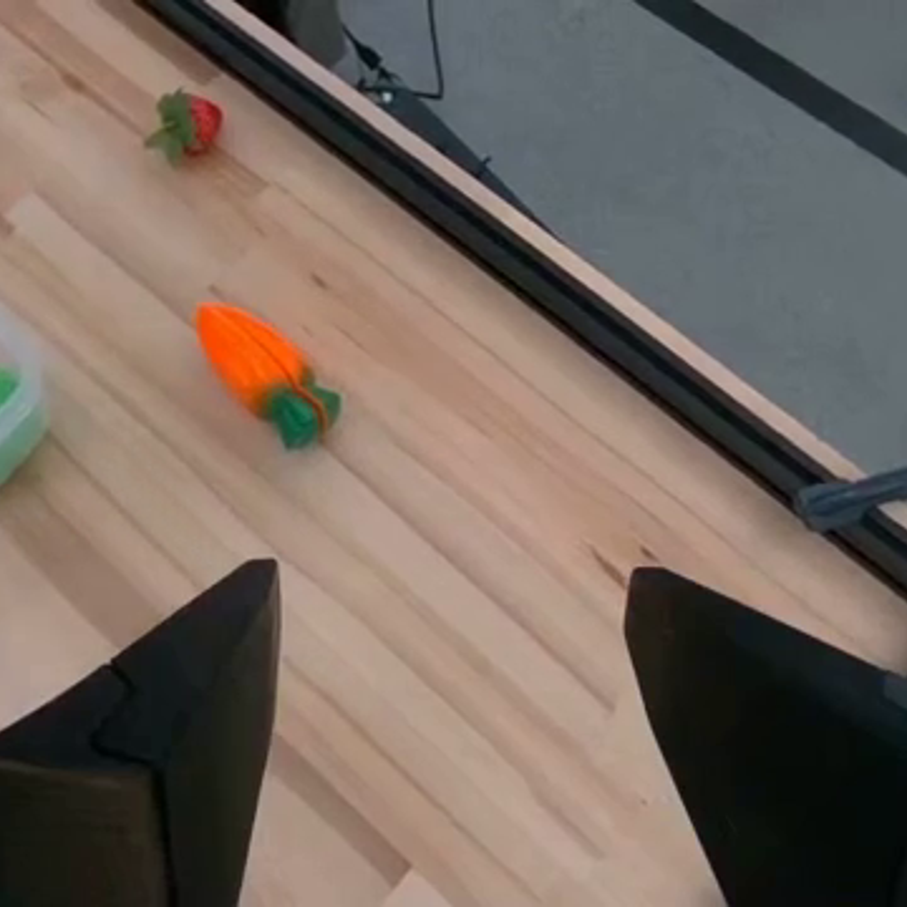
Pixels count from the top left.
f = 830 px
Q: For the small red strawberry @ column 187, row 122 to come early in a sideways sweep across the picture, which side should the sweep start on, right or left?
[A] right [B] left
A: B
Q: Which side of the gripper, from the camera's view, would an incorrect description put the small red strawberry @ column 187, row 122 on, left or right?
[A] right [B] left
A: A
Q: After applying np.flipud to the image, which would appear lower, the small red strawberry @ column 187, row 122 or the black rail @ column 575, row 301?
[A] the black rail [B] the small red strawberry
A: B
